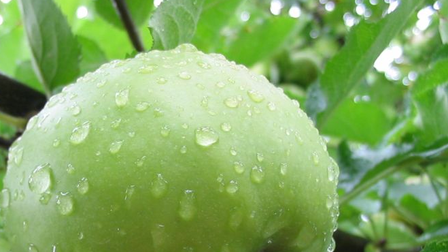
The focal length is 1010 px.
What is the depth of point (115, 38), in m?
0.376
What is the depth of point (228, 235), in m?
0.216
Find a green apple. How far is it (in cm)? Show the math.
Pixel: (171, 208)
Edge pixels: (5, 225), (334, 192)
Apparent span = sqrt((334 - 5)**2 + (225 - 192)**2) = 331 px
True span ~ 7.2 cm
Distance = focal length * true span / apparent span = 1010 * 7.2 / 331 = 22.0 cm
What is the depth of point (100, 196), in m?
0.215
